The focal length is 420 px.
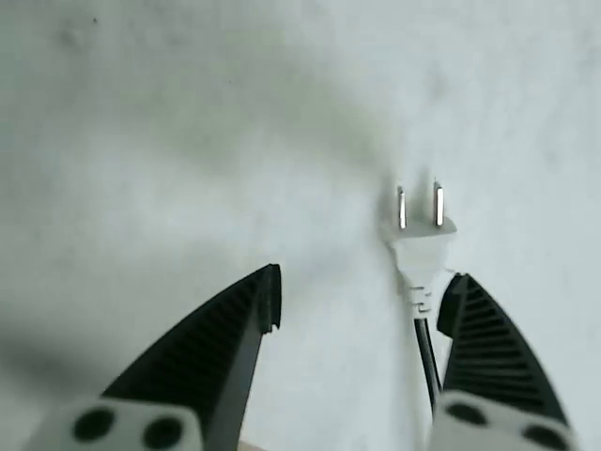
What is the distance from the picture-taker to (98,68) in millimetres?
138

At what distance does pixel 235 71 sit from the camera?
13.7 centimetres

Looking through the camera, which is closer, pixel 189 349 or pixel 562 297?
pixel 189 349

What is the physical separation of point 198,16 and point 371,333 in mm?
133

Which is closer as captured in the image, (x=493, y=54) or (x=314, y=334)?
(x=493, y=54)

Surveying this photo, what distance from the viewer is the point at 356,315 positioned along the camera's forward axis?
0.174 metres

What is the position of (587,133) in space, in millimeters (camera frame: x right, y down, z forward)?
(93, -31, 142)

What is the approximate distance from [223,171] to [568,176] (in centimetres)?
12.1

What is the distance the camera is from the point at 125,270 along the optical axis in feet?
0.554

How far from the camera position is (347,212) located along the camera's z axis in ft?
0.512

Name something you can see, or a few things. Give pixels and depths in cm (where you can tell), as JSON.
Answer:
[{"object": "bench", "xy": [141, 140], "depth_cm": 14.8}, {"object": "prongs", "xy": [437, 203], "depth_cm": 15.3}, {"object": "cord", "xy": [427, 358]}]

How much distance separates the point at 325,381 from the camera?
0.189 m

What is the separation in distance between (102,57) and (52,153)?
0.131ft

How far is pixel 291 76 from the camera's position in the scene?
0.451ft

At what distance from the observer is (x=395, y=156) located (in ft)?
0.482

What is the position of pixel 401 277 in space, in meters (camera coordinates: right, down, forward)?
(0.036, 0.020, 0.166)

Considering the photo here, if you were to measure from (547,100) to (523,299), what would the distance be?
0.252 feet

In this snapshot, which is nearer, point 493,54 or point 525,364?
point 525,364
